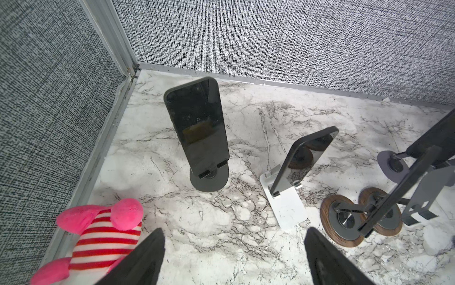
Q: which way does the phone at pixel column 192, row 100 need to move to get to the pink striped plush toy? left or right?
A: Left.
Q: Taking the phone as the starting point, is the pink striped plush toy up or down in the frame?
A: Down.
